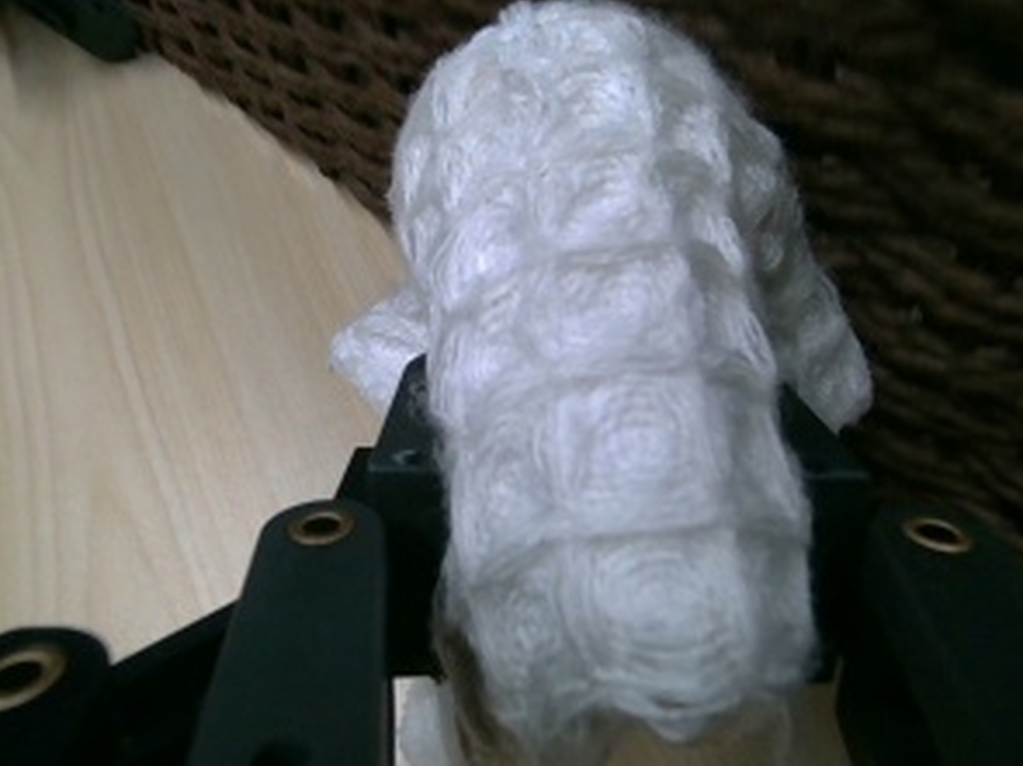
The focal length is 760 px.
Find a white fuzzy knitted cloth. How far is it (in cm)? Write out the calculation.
Location: (615, 306)
Endpoints: (472, 44), (739, 706)
Span in the image = √((739 − 472)² + (706 − 44)²) = 714 px
True span ≈ 6.7 cm
Distance from the camera = focal length × true span / span in the image = 760 × 6.7 / 714 = 7.1 cm
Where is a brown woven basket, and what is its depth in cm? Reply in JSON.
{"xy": [993, 81], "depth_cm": 6.9}
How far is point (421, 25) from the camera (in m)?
0.129
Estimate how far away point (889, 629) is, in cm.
6.2
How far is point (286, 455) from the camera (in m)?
0.171
